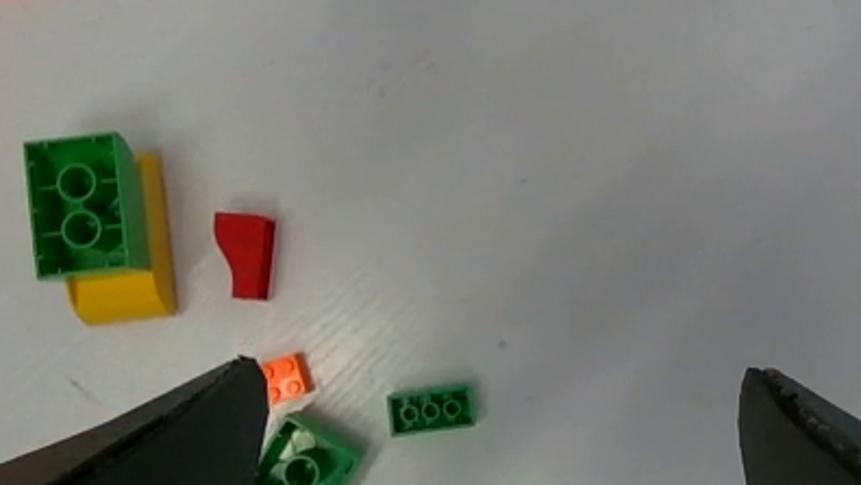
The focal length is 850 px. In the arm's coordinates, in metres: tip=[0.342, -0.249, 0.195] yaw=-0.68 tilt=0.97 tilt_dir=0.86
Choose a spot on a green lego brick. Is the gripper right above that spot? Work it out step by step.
Green lego brick: pixel (433, 409)
Where the gripper would land: (501, 368)
Error right in the image ≈ -0.026 m
Error up in the image ≈ -0.016 m
Image right, in the arm's axes = (cos(yaw), sin(yaw)) = (cos(-0.68), sin(-0.68)) = (0.778, -0.629)
Image up, in the arm's axes = (-sin(yaw), cos(yaw)) = (0.629, 0.778)
Move = error right × image right + error up × image up = -0.026 × (0.778, -0.629) + (-0.016) × (0.629, 0.778) = (-0.030, 0.004) m
Goal = tip + move = (0.342, -0.249) + (-0.030, 0.004) = (0.312, -0.245) m
Length of the move = √((-0.030)² + 0.004²) = 0.030 m
Lined up (within 0.02 m)? 0.030 ≥ 0.02, so no
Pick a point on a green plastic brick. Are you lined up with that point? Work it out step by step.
Green plastic brick: pixel (81, 177)
Where the gripper would land: (501, 368)
Error right in the image ≈ -0.147 m
Error up in the image ≈ 0.065 m
Image right, in the arm's axes = (cos(yaw), sin(yaw)) = (cos(-0.68), sin(-0.68)) = (0.778, -0.629)
Image up, in the arm's axes = (-sin(yaw), cos(yaw)) = (0.629, 0.778)
Move = error right × image right + error up × image up = -0.147 × (0.778, -0.629) + 0.065 × (0.629, 0.778) = (-0.073, 0.143) m
Goal = tip + move = (0.342, -0.249) + (-0.073, 0.143) = (0.269, -0.106) m
Length of the move = √((-0.073)² + 0.143²) = 0.161 m
Lined up (within 0.02 m)? 0.161 ≥ 0.02, so no
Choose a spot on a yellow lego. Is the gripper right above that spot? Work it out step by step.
Yellow lego: pixel (133, 294)
Where the gripper would land: (501, 368)
Error right in the image ≈ -0.134 m
Error up in the image ≈ 0.026 m
Image right, in the arm's axes = (cos(yaw), sin(yaw)) = (cos(-0.68), sin(-0.68)) = (0.778, -0.629)
Image up, in the arm's axes = (-sin(yaw), cos(yaw)) = (0.629, 0.778)
Move = error right × image right + error up × image up = -0.134 × (0.778, -0.629) + 0.026 × (0.629, 0.778) = (-0.088, 0.105) m
Goal = tip + move = (0.342, -0.249) + (-0.088, 0.105) = (0.254, -0.144) m
Length of the move = √((-0.088)² + 0.105²) = 0.137 m
Lined up (within 0.02 m)? 0.137 ≥ 0.02, so no
